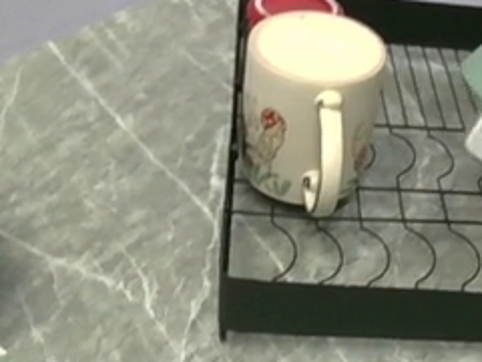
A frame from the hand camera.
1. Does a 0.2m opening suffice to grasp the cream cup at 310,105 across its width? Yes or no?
yes
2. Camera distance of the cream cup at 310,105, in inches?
Estimated at 21.7in.
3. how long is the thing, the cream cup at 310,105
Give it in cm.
14.6cm or so.
